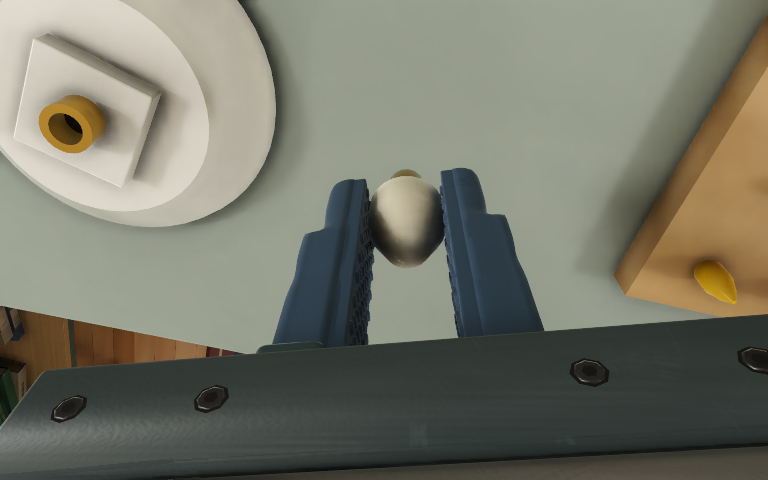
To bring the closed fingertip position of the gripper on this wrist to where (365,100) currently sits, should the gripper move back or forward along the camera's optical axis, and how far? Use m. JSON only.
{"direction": "forward", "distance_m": 0.077}

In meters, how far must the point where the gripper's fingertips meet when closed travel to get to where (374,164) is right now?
0.097

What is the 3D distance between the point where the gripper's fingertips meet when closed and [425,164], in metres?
0.097

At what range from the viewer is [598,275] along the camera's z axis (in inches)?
11.34

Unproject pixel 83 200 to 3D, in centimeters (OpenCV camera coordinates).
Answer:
(-13.3, -1.7, 23.7)

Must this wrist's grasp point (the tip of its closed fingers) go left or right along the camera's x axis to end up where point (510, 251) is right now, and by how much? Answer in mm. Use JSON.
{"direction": "right", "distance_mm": 21}

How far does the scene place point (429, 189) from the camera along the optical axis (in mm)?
151

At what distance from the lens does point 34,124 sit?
20.8cm

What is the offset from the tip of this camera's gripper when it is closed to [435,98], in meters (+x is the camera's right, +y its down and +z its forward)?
(0.016, -0.052, 0.076)

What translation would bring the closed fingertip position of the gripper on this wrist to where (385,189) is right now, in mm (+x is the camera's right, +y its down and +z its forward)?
(-6, -3, -12)

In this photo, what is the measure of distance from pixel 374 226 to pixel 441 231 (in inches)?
0.73

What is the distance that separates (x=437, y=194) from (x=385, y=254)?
0.025m

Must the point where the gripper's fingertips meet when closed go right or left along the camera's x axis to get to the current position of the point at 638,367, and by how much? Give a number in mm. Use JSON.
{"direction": "right", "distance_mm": 26}

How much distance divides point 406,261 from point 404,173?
3.9 centimetres

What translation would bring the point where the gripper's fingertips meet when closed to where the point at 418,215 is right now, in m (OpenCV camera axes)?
(0.002, 0.005, -0.022)

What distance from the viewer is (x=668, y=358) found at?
6.9cm

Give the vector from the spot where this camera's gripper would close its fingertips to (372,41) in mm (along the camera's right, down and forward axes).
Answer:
(-12, -73, 64)

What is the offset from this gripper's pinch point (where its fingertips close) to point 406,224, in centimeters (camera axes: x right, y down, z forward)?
(-0.1, 0.7, -2.4)

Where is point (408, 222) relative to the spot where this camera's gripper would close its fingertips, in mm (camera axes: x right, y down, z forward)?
(0, 7, -24)

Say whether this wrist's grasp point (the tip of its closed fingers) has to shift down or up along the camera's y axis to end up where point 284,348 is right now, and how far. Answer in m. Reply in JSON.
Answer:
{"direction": "down", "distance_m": 0.030}
